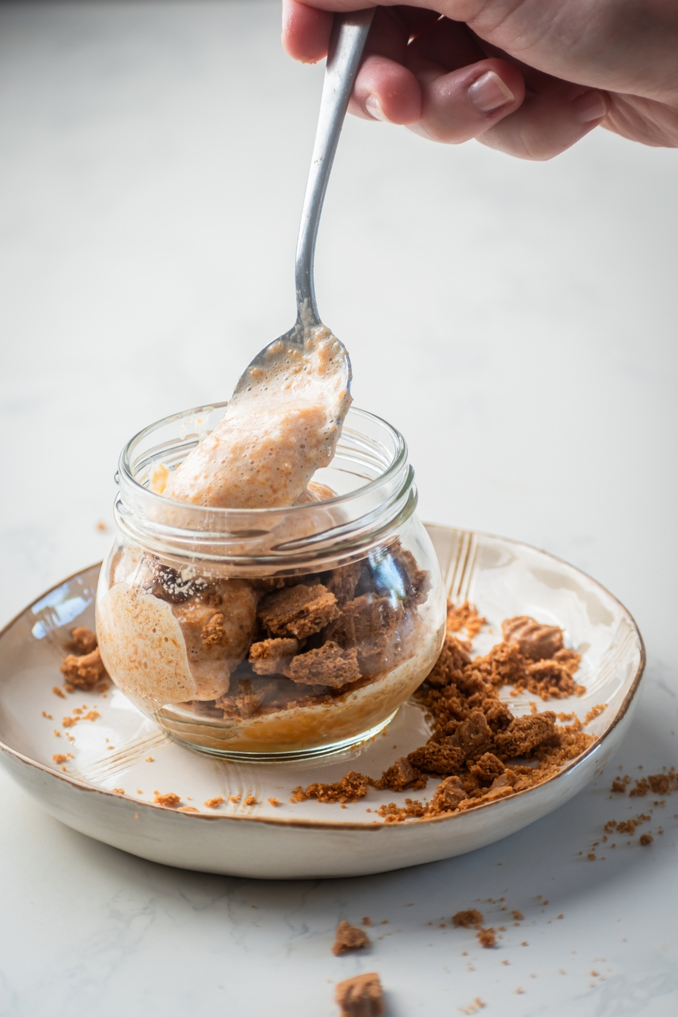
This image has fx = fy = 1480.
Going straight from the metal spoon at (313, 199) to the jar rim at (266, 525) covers 9.6 cm.
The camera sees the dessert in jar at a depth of 34.4 cm.
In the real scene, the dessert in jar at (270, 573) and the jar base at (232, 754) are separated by 5.1 cm, point to point.
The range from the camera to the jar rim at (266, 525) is 33.8 cm.
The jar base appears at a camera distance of 36.6 cm.
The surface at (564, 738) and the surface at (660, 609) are 10.6 cm apart.
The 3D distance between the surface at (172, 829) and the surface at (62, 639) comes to 10.0 cm.
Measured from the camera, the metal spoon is 38.4 cm away.
